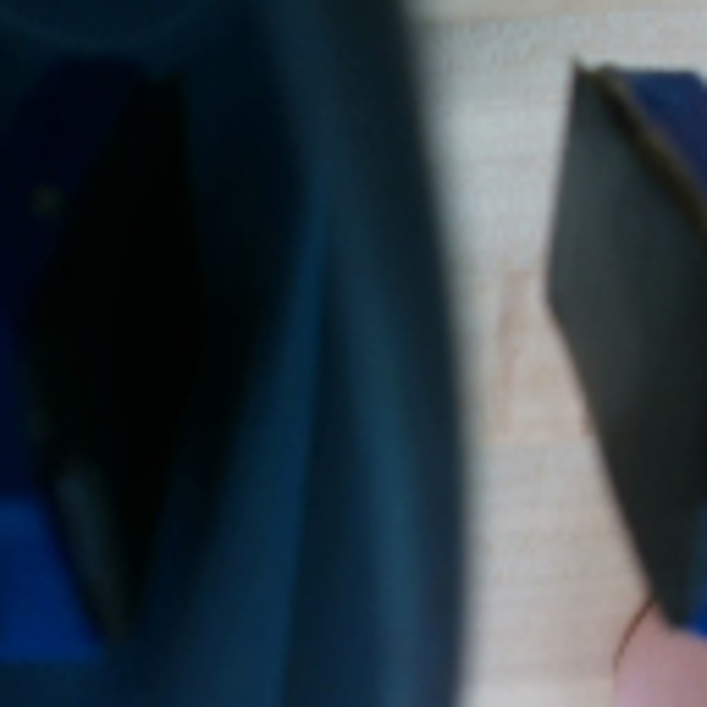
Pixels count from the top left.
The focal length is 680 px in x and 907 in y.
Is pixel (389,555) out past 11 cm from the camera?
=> Yes.
